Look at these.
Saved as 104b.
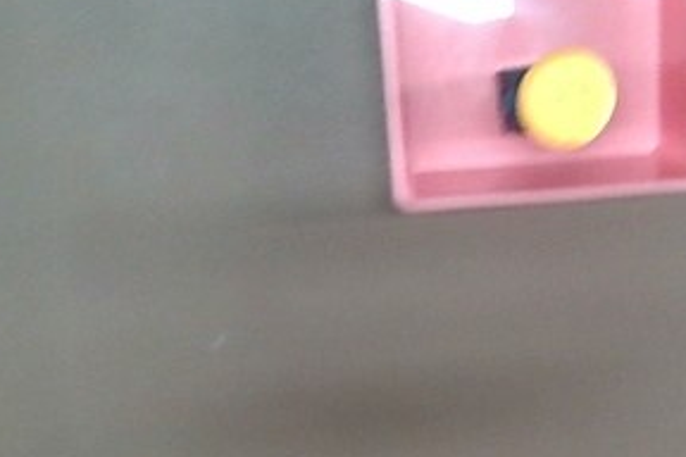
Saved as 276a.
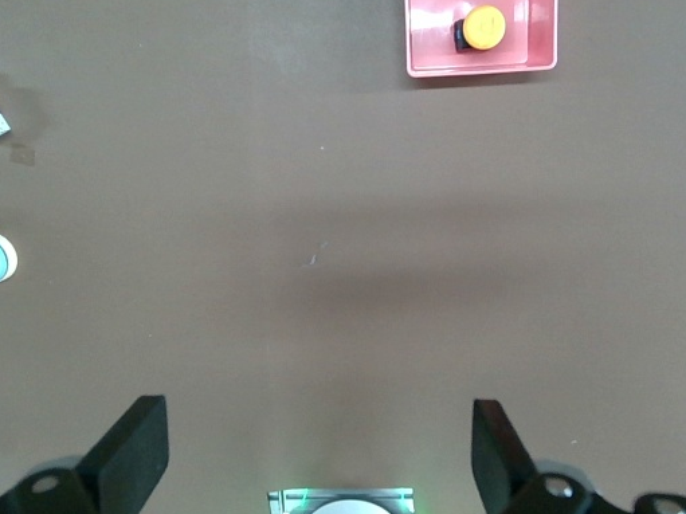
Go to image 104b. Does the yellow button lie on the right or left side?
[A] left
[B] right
B
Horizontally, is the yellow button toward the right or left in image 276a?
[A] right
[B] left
A
